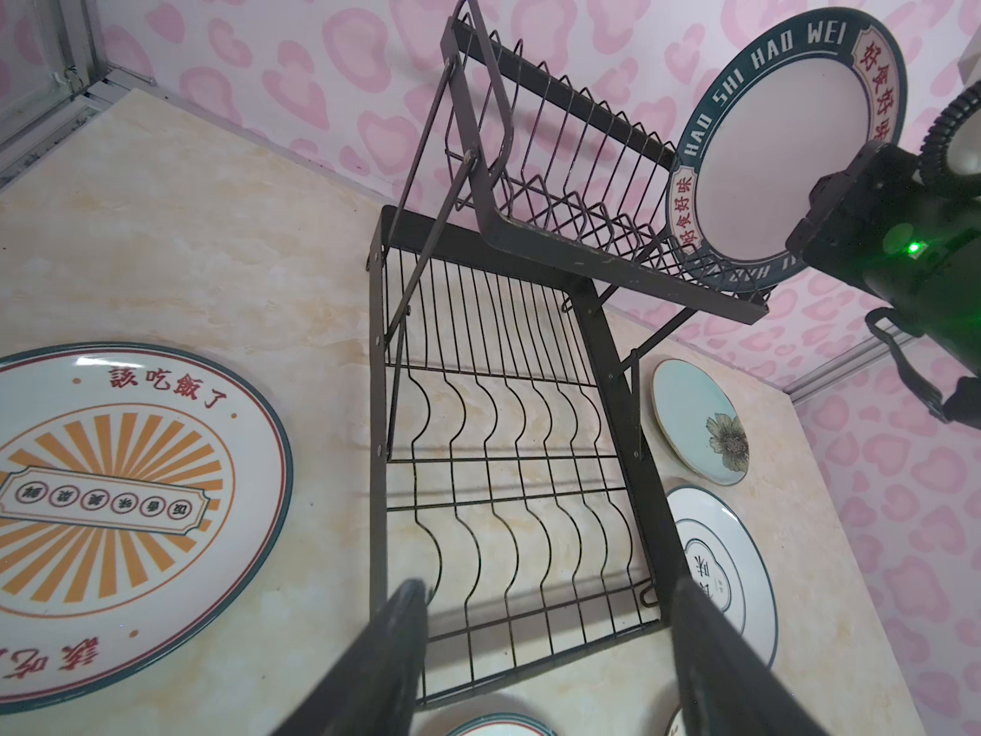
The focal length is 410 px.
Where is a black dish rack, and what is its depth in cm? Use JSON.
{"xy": [519, 507], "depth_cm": 40.8}
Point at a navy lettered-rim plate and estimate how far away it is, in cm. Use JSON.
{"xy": [751, 180], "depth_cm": 37.2}
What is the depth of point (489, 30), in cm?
42.9
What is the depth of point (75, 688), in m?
0.209
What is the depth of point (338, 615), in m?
0.296
